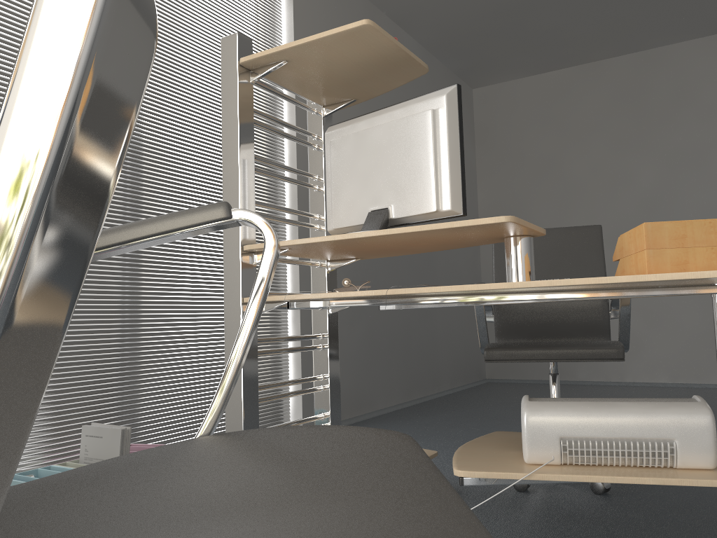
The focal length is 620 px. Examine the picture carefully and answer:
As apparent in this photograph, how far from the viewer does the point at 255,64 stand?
1943 millimetres

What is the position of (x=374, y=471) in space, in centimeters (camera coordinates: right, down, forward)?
(1, 15, 45)

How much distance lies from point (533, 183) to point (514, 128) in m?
0.60

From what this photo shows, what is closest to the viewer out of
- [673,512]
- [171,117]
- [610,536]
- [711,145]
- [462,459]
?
[462,459]

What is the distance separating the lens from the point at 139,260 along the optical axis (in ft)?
8.88

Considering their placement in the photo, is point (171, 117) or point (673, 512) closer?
point (673, 512)

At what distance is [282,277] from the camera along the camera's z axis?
3.58 metres

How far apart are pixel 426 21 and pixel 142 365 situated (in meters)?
3.58

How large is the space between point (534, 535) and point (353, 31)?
1555 mm

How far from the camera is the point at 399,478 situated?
1.43 feet

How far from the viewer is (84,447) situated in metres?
2.18

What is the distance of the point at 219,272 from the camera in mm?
3126

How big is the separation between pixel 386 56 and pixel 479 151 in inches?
182

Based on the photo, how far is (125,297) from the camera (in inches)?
104

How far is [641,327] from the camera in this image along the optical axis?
548cm

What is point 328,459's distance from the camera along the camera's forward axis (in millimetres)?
478

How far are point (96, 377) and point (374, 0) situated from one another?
3395 mm

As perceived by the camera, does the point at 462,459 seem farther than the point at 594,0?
No

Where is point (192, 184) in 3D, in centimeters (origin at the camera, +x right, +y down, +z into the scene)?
(-80, -41, 300)

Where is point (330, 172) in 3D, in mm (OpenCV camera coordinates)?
(-93, -315, 2035)

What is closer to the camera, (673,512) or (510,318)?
(673,512)

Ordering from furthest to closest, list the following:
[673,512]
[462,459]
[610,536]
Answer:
[673,512], [610,536], [462,459]

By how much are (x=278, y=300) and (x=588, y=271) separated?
154cm
